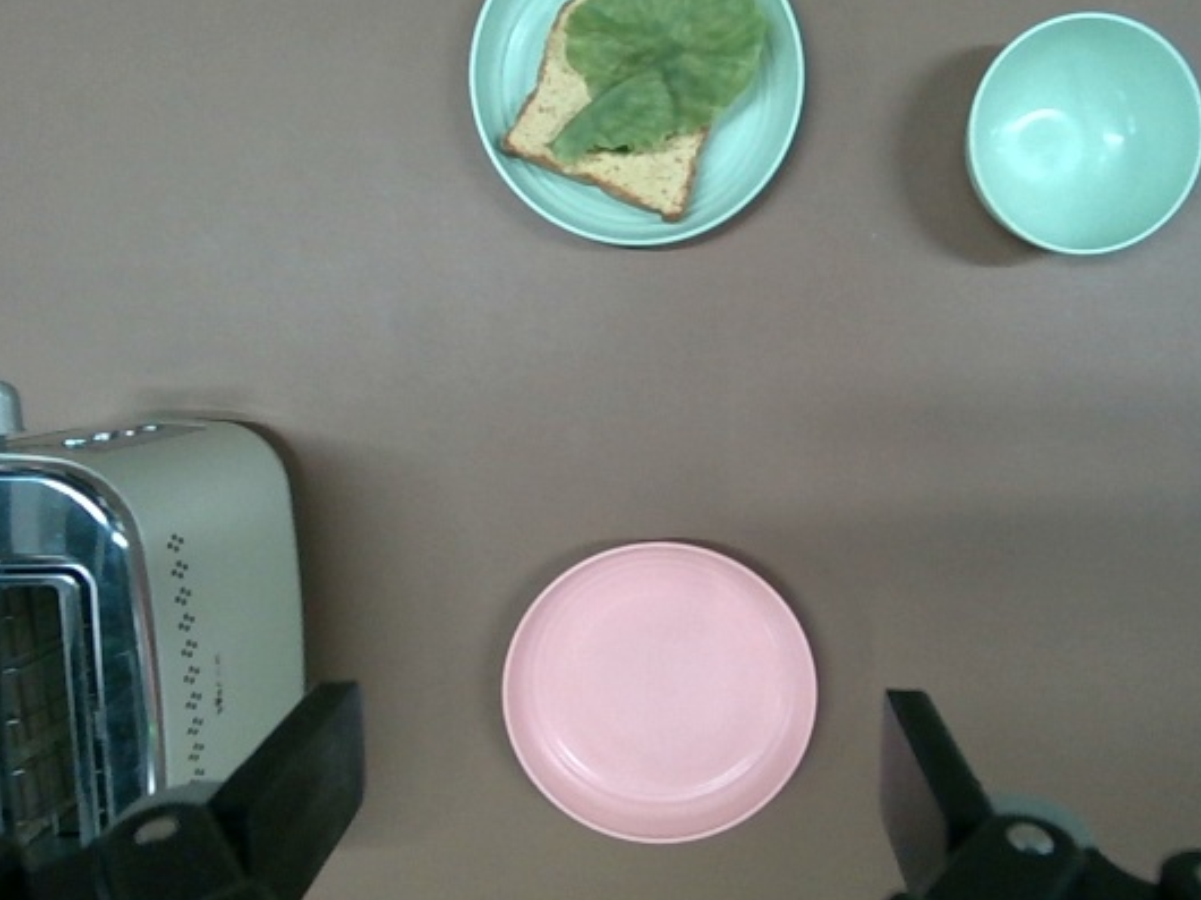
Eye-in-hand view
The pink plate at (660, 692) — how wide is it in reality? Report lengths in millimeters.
201 millimeters
